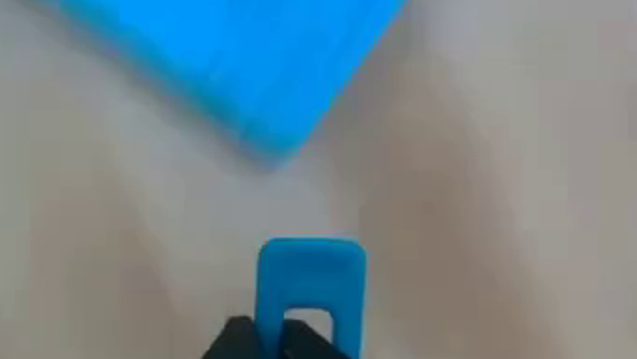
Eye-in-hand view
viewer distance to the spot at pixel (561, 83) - 19 cm
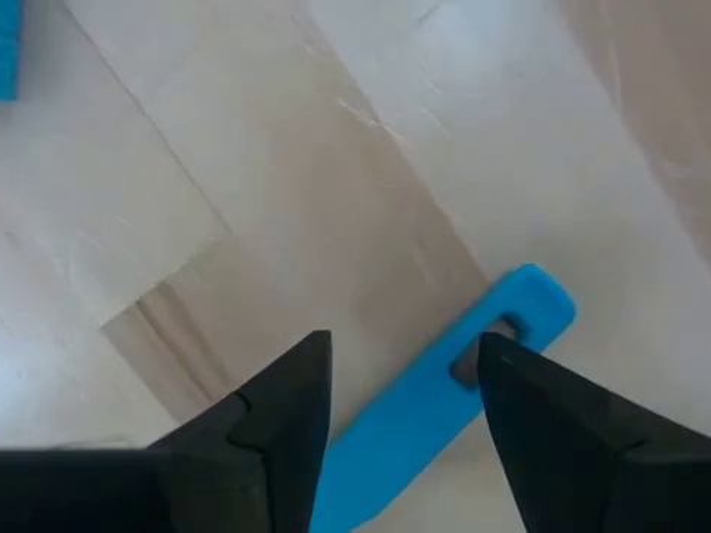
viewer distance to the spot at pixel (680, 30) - 12 cm
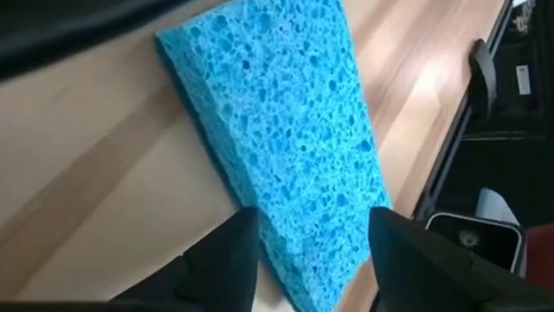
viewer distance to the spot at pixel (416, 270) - 8 cm
